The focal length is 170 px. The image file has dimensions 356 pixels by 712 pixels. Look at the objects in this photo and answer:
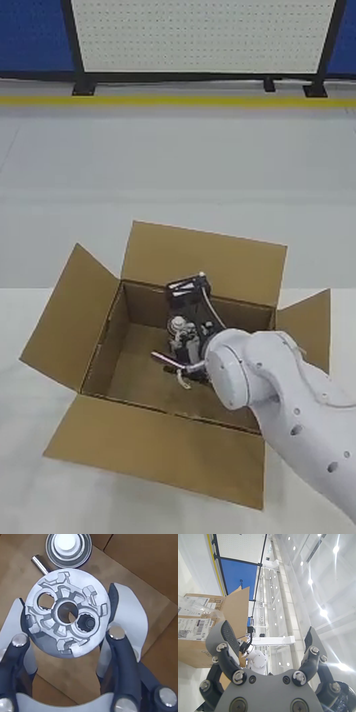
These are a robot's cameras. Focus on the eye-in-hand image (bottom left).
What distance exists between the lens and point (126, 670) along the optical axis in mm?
79

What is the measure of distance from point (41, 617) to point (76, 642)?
0.089 feet

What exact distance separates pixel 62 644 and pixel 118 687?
0.044 metres

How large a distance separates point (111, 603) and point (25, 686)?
2.59 inches

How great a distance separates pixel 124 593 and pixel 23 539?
0.205 metres

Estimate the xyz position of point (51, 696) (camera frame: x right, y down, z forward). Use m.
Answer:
(-0.058, 0.112, 0.275)

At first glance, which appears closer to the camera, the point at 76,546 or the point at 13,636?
the point at 13,636

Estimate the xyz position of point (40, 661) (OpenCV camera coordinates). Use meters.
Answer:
(-0.079, 0.064, 0.280)

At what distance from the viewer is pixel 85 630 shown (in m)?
0.107

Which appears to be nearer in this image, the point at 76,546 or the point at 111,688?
the point at 111,688

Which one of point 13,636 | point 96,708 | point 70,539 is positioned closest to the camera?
point 96,708

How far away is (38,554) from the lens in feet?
0.746

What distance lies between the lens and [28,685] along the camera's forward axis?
0.088 metres

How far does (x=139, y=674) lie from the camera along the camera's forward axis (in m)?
0.080

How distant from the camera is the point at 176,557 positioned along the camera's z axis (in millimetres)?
131

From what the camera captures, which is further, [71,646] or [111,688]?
[71,646]

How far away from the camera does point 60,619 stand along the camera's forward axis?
0.106 meters

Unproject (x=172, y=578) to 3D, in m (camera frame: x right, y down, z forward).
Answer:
(0.088, -0.045, 0.177)

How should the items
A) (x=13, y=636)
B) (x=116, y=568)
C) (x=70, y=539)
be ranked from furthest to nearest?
(x=116, y=568) > (x=70, y=539) > (x=13, y=636)

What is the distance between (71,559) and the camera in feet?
0.483

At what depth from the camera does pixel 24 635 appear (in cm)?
9.1

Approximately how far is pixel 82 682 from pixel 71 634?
203 mm

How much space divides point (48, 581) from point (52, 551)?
0.186 feet
